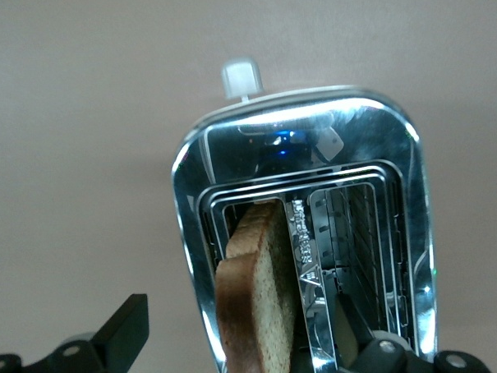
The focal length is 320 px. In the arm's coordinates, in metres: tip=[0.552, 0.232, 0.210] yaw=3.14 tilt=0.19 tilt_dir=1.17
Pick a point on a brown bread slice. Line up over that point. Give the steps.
Brown bread slice: at (256, 288)
Where the gripper would land: (242, 299)
Offset right in the picture ≈ 0.007 m
Offset up in the picture ≈ 0.002 m
Picture right, in the arm's axes = (cos(yaw), sin(yaw)) = (cos(3.14), sin(3.14)) = (-1.000, 0.002)
Picture up, in the arm's axes = (-sin(yaw), cos(yaw)) = (-0.002, -1.000)
Move = offset right × picture right + offset up × picture up = 0.007 × (-1.000, 0.002) + 0.002 × (-0.002, -1.000) = (-0.007, -0.002) m
Goal = tip + move = (0.552, 0.232) + (-0.007, -0.002) = (0.545, 0.230) m
Distance to move = √((-0.007)² + (-0.002)²) = 0.007 m
Lined up before the move (within 0.02 m)? 0.007 < 0.02, so yes
